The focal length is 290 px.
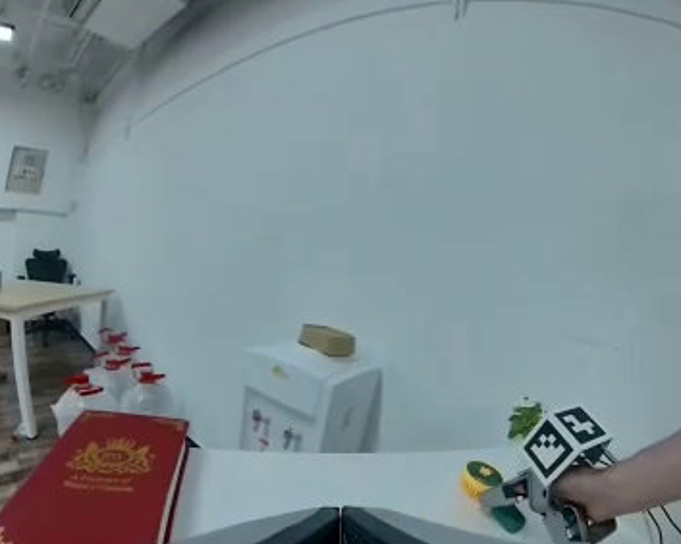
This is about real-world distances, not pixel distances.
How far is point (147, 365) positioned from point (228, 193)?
0.96 m

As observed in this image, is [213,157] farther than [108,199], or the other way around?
[108,199]

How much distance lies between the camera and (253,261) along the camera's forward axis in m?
1.21

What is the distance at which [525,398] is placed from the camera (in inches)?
22.97

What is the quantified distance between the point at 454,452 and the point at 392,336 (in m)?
0.40

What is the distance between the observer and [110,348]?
1527mm

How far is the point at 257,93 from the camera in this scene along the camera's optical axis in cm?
138.2

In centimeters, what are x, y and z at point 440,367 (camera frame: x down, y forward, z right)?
(26.1, 76.5, 28.7)

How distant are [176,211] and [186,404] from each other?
1118mm

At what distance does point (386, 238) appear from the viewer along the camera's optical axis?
917 mm

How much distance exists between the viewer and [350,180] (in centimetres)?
102.2

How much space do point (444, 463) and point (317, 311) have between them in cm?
65.9

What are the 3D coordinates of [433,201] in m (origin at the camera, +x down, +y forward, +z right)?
(-0.214, 0.859, 0.268)

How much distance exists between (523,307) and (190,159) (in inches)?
71.08

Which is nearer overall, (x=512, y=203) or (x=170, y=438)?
(x=170, y=438)

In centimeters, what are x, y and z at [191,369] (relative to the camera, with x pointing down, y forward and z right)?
(48.5, 139.1, -80.1)

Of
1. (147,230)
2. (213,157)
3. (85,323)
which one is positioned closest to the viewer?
(213,157)

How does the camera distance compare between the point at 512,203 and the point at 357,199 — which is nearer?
the point at 512,203

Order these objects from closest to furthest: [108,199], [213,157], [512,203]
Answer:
[512,203]
[213,157]
[108,199]

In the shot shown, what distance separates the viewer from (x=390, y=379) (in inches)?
32.89

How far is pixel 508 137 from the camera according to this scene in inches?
30.43

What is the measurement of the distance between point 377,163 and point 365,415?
2.689 ft

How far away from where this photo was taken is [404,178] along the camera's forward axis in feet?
3.02
